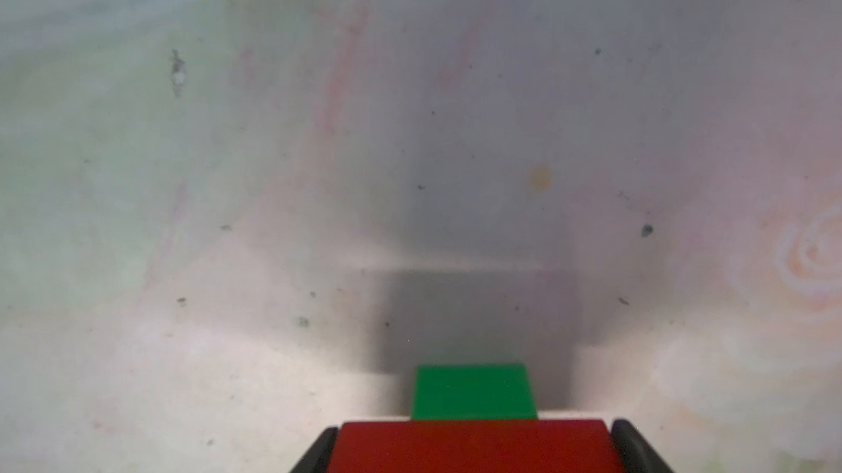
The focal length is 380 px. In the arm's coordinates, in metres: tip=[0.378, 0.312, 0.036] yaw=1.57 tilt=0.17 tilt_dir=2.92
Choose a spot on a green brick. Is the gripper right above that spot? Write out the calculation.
Green brick: pixel (473, 393)
Going straight down, the gripper lands at: (469, 438)
Gap right in the picture ≈ 0.002 m
Gap up in the picture ≈ 0.004 m
Picture right, in the arm's axes = (cos(yaw), sin(yaw)) = (cos(1.57), sin(1.57)) = (0.001, 1.000)
Picture up, in the arm's axes = (-sin(yaw), cos(yaw)) = (-1.000, 0.001)
Move = gap right * picture right + gap up * picture up = 0.002 * (0.001, 1.000) + 0.004 * (-1.000, 0.001) = (-0.004, 0.002) m
Target = tip + move = (0.378, 0.312) + (-0.004, 0.002) = (0.374, 0.314) m
Distance to move = sqrt((-0.004)^2 + 0.002^2) = 0.004 m
Lined up (within 0.02 m)? 0.004 < 0.02, so yes
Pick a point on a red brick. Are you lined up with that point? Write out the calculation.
Red brick: pixel (469, 451)
Going straight down, the gripper lands at: (469, 438)
Gap right in the picture ≈ 0.000 m
Gap up in the picture ≈ 0.009 m, ignoring height (the point only appears below the landing spot because of the viewpoint)
Picture right, in the arm's axes = (cos(yaw), sin(yaw)) = (cos(1.57), sin(1.57)) = (0.001, 1.000)
Picture up, in the arm's axes = (-sin(yaw), cos(yaw)) = (-1.000, 0.001)
Move = gap right * picture right + gap up * picture up = 0.000 * (0.001, 1.000) + 0.009 * (-1.000, 0.001) = (-0.009, 0.000) m
Target = tip + move = (0.378, 0.312) + (-0.009, 0.000) = (0.369, 0.312) m
Distance to move = sqrt((-0.009)^2 + 0.000^2) = 0.009 m
Lined up (within 0.02 m)? 0.009 < 0.02, so yes
